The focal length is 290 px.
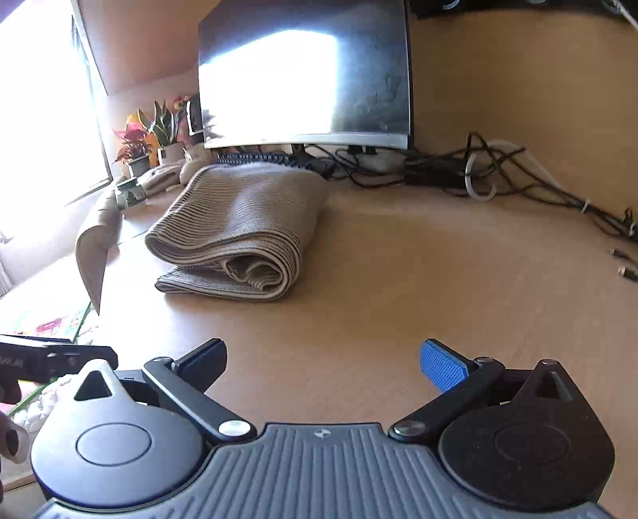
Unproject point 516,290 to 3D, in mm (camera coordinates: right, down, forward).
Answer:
(163, 24, 211)

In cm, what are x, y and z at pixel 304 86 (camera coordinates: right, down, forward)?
(-3.4, -27.2, 39.5)

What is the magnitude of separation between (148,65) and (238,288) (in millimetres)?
2216

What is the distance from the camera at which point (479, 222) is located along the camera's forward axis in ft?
1.06

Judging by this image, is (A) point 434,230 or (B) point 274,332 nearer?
(B) point 274,332

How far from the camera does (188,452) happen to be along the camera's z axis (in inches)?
1.70

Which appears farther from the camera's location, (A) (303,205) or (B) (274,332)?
(A) (303,205)

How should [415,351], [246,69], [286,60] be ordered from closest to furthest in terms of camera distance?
[415,351] → [286,60] → [246,69]

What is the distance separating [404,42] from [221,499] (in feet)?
1.17

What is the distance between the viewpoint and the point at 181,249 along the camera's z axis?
0.807 feet

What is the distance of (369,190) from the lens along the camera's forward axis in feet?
1.50

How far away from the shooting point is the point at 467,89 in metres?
0.37

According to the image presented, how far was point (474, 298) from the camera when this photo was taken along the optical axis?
0.21 metres

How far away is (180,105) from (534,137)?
152.3 cm

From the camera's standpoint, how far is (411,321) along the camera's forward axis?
20.5 cm

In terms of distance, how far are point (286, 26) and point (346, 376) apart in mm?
518

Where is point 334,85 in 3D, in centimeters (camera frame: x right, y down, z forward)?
(1.1, -24.2, 34.7)

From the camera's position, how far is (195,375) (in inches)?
3.54

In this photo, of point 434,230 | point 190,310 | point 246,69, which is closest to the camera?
point 190,310

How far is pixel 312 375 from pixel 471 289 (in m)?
0.15

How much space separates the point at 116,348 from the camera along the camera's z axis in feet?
0.69

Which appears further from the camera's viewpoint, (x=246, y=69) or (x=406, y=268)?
(x=246, y=69)

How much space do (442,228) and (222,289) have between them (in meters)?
0.25
